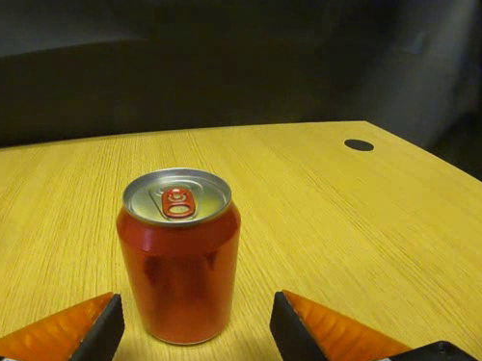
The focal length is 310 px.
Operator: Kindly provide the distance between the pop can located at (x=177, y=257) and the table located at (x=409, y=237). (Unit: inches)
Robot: 9.6 in
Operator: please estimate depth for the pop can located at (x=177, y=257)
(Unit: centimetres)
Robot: 12.5 cm
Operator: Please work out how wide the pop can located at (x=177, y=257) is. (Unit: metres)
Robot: 0.052 m
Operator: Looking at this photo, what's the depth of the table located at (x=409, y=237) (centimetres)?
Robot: 24.5 cm
